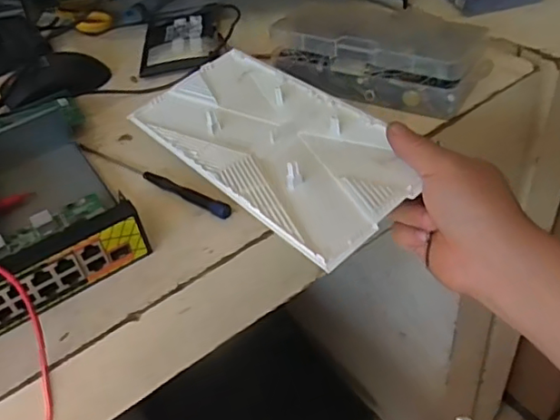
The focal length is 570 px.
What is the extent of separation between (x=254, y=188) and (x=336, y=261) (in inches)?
3.58

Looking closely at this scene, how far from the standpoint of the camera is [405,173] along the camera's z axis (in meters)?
0.390

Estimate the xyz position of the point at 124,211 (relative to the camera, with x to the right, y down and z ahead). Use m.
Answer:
(-0.105, 0.001, 0.384)

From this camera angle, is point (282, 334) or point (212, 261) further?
point (282, 334)

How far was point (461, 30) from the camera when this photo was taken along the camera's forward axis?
0.485m

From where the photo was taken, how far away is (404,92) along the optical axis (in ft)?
1.580

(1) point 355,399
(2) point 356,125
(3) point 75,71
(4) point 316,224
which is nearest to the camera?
(4) point 316,224

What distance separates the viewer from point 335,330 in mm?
1029

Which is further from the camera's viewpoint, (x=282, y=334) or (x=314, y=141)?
(x=282, y=334)

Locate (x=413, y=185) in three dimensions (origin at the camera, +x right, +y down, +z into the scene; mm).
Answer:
(89, -16, 381)

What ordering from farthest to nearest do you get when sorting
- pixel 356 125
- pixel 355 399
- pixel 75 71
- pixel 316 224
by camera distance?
1. pixel 355 399
2. pixel 75 71
3. pixel 356 125
4. pixel 316 224

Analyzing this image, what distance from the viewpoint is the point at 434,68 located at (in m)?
0.452

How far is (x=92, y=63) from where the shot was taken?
1.958ft

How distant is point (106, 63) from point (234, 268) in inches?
12.97

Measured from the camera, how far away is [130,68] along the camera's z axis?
59.9 centimetres

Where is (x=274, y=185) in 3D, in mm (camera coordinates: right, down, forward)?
(-4, -18, 414)

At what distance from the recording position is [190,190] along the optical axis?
444 mm

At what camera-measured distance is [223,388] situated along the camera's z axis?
43.40 inches

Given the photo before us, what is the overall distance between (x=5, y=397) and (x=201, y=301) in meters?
0.132

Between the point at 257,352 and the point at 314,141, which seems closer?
the point at 314,141

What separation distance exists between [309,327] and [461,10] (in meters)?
0.680

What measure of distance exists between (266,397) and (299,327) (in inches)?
5.80

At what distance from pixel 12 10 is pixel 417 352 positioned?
2.344 feet
